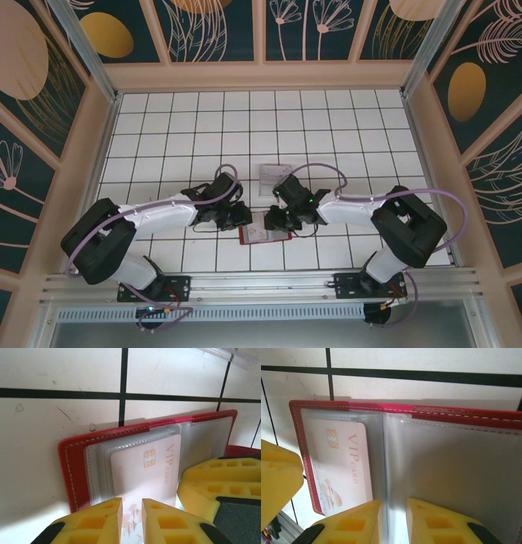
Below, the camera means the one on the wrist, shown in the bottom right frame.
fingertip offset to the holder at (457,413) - right: 24 mm, up: 56 mm, back: 5 mm
